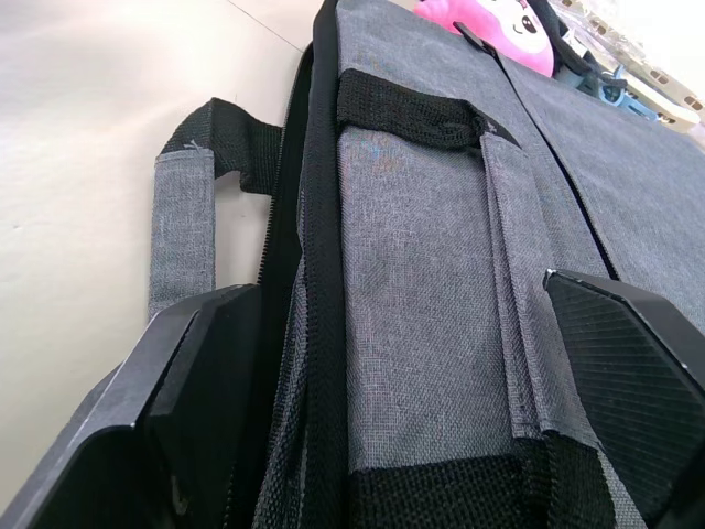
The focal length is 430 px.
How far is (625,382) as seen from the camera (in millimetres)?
72

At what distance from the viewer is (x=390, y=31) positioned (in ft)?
0.672

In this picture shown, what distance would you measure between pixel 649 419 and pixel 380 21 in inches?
7.99

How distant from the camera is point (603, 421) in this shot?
78mm

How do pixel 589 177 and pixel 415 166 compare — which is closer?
pixel 415 166

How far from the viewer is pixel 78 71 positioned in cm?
15.4

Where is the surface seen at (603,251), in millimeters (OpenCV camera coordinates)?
(86, -4, 147)

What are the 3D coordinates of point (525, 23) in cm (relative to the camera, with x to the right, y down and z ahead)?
(11.4, -15.6, 27.9)

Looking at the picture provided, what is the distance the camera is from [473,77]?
20.8cm

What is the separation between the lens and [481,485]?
8.2 centimetres

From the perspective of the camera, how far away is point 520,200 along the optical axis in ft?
0.460

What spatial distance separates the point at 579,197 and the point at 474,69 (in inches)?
3.65

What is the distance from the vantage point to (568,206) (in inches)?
6.18

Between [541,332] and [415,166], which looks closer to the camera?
[541,332]

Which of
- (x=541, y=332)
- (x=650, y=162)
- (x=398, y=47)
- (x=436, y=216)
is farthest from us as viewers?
(x=650, y=162)

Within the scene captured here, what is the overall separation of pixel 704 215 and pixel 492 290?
0.177 m

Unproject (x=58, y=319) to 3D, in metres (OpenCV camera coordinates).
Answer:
(-0.068, 0.013, 0.100)

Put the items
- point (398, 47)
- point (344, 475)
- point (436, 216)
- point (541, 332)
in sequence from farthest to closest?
1. point (398, 47)
2. point (436, 216)
3. point (541, 332)
4. point (344, 475)

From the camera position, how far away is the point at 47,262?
0.107m

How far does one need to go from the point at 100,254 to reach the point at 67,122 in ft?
0.179

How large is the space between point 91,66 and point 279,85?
78mm

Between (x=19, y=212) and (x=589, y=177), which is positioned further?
(x=589, y=177)

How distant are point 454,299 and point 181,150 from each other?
91mm
